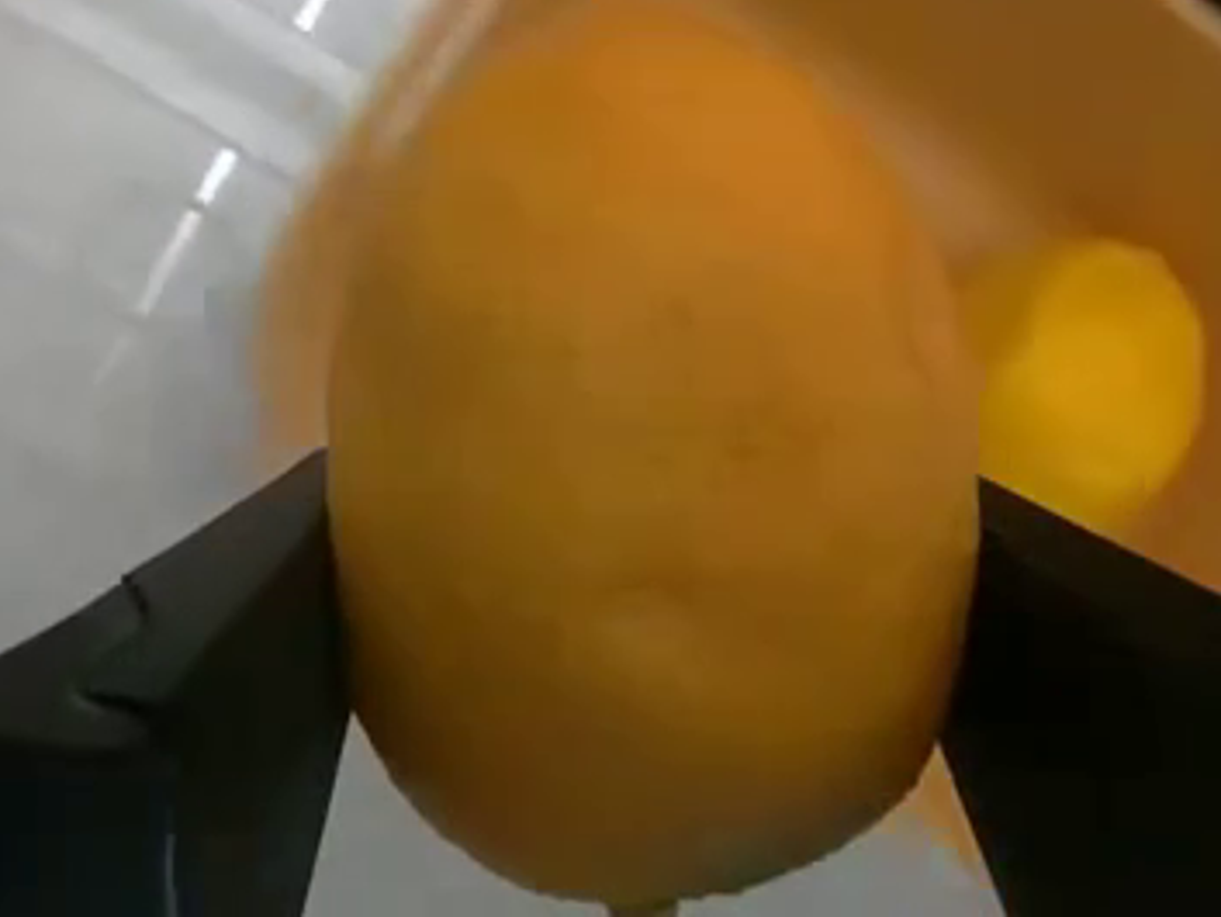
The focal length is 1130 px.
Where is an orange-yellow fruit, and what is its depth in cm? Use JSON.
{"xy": [655, 375], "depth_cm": 7.7}
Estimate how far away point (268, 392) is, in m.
0.162
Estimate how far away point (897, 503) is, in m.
0.078
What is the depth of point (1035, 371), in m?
0.234
